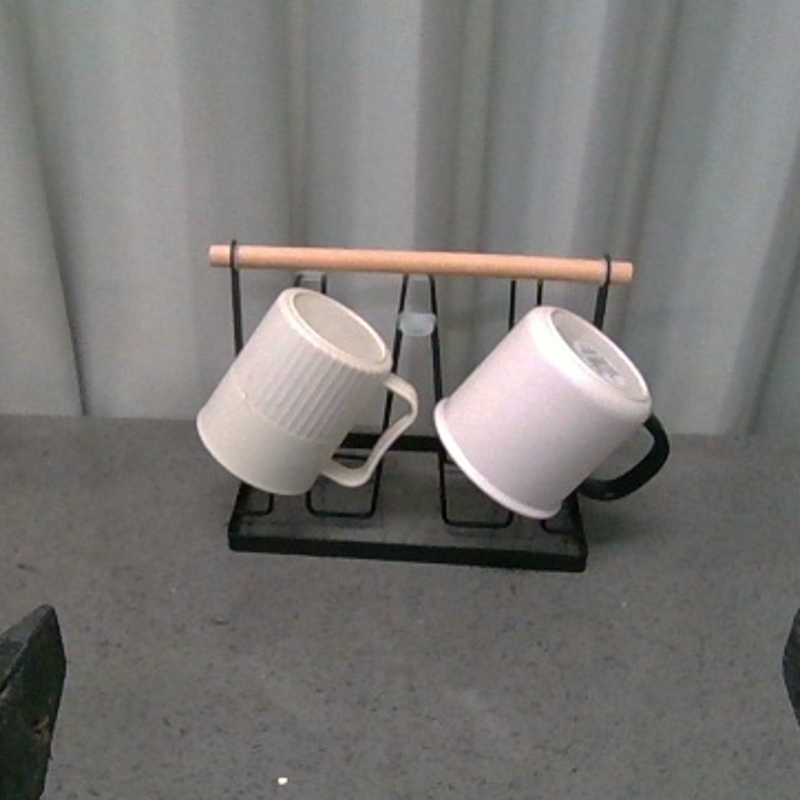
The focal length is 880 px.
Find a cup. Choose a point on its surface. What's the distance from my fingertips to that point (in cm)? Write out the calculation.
Where the fingertips would meet: pixel (404, 630), depth ~ 10.0 cm
Cup: pixel (312, 367), depth ~ 47.7 cm
Ahead = object depth - fingertip depth = 47.7 - 10.0 = 37.7 cm
Right of the fingertips ~ -2.0 cm
Down from the fingertips ~ -5.7 cm
Distance = sqrt(ahead**2 + right**2 + down**2) = sqrt(37.7**2 + (-2.0)**2 + (-5.7)**2) = 38.2 cm
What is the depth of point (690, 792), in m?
0.405
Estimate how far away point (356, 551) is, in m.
0.553
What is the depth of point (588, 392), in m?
0.454
